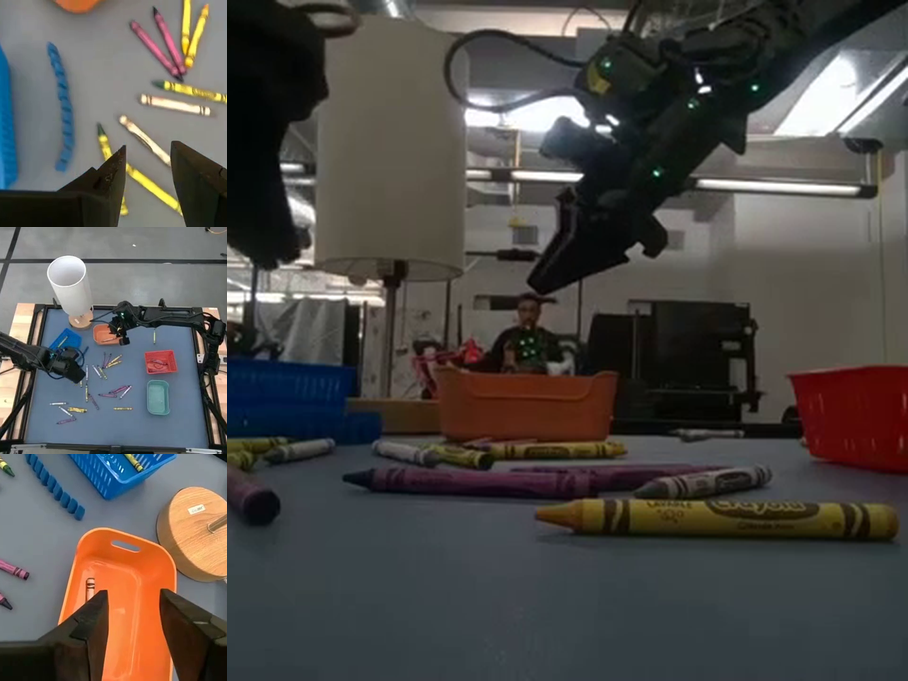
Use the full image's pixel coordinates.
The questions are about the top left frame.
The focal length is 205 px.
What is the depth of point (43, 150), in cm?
20.3
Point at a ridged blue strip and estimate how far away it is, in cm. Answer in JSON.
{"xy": [66, 113], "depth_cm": 19.7}
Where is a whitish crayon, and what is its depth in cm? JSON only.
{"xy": [143, 137], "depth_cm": 21.0}
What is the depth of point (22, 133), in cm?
20.4
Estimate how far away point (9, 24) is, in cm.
22.5
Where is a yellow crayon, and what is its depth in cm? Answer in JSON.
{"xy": [142, 181], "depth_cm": 20.2}
